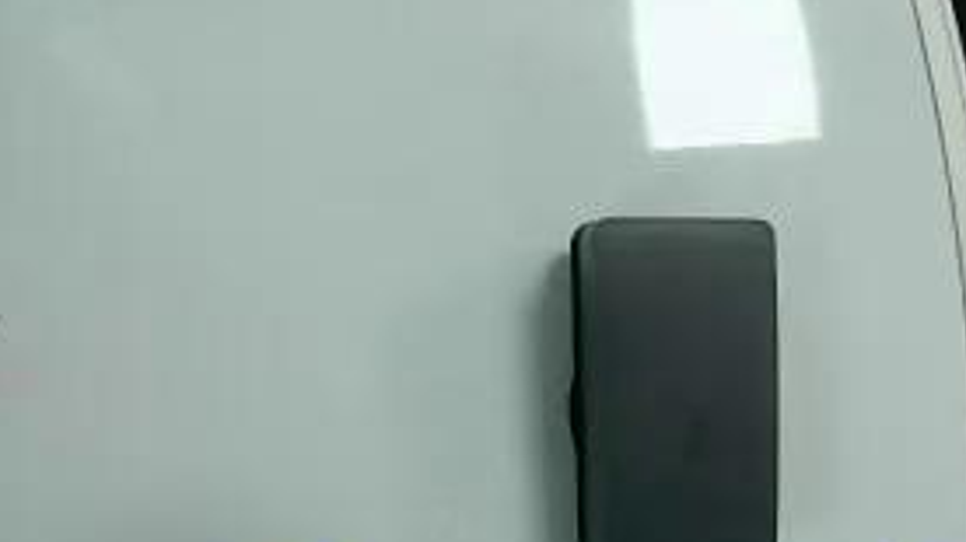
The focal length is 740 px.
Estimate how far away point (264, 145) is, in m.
0.200
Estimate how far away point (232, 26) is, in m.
0.199
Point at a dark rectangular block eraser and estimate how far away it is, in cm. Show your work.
Location: (670, 295)
Edges: (575, 433), (775, 433)
Apparent span = 775 − 575 = 200 px
True span ≈ 5.0 cm
Depth = focal length × true span / apparent span = 740 × 5.0 / 200 = 18.5 cm
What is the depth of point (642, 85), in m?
0.215
